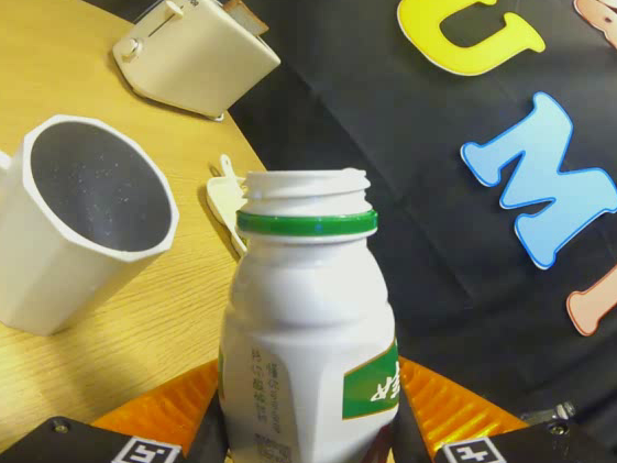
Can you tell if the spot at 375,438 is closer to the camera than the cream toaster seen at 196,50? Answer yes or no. Yes
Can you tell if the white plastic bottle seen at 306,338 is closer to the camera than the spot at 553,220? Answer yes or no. Yes
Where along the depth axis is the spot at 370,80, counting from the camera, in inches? 26.8 in
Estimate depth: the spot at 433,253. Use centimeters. 70.7 cm
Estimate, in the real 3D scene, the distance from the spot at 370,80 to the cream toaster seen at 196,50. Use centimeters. 42.9 cm
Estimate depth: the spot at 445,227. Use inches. 27.4 in
